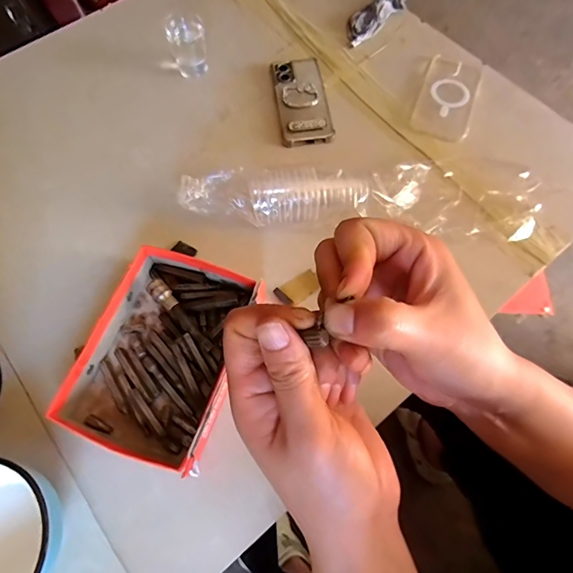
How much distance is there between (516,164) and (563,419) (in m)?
0.351

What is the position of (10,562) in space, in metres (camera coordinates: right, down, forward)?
(-0.267, 0.266, 0.391)

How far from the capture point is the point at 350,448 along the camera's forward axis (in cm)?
18.1

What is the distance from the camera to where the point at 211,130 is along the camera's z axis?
1.960 feet

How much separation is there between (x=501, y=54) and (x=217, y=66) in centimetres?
110.4

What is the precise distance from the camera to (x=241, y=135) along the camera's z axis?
1.934 ft

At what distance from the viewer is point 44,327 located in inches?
19.06

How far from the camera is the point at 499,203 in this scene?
540mm

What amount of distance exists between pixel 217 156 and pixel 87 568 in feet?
1.645

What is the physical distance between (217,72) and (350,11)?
255mm

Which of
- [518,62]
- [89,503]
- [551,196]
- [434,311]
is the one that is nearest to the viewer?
[434,311]

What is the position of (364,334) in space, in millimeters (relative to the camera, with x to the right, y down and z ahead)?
(34, 21, 177)

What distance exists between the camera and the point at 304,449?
0.177 metres

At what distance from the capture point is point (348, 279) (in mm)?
191

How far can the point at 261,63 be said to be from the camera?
641 millimetres

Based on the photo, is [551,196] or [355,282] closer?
[355,282]

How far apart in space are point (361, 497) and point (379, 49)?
0.683 metres

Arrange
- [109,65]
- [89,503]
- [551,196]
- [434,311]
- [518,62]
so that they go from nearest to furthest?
[434,311] → [89,503] → [551,196] → [109,65] → [518,62]

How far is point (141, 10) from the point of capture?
68.9 cm

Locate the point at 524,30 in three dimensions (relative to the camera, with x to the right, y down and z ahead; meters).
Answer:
(0.755, -0.812, 1.284)

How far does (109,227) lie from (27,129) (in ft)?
0.719

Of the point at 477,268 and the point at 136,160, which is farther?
the point at 136,160

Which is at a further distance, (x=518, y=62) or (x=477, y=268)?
(x=518, y=62)
